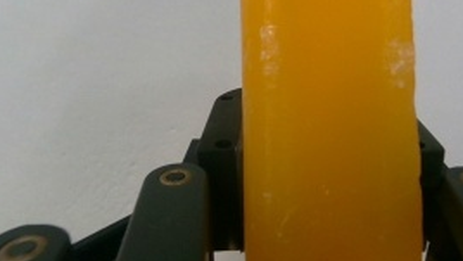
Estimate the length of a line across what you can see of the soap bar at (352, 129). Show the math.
Real span ~ 3.4 cm
Edge pixels: (245, 131), (416, 128)
Span in pixels = sqrt((416 - 245)**2 + (131 - 128)**2) = 171 px
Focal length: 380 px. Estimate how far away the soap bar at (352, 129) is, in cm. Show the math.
Depth = focal length * real span / span in pixels = 380 * 3.4 / 171 = 7.6 cm
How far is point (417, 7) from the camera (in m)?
0.184
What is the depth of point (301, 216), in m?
0.072
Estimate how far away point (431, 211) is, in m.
0.082
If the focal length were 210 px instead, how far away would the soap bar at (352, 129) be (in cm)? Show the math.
Depth = focal length * real span / span in pixels = 210 * 3.4 / 171 = 4.2 cm
